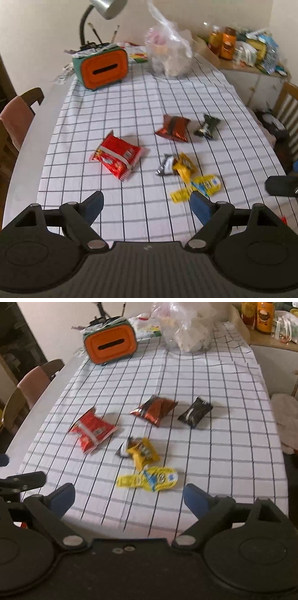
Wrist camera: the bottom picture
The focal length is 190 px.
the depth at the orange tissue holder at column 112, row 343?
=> ~24.4 in.
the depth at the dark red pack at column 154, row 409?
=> ~16.7 in.
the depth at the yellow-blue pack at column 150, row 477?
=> ~14.5 in.
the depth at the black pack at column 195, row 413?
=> ~16.1 in.
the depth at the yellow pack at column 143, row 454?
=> ~14.9 in.
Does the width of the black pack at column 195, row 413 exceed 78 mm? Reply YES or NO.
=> NO.
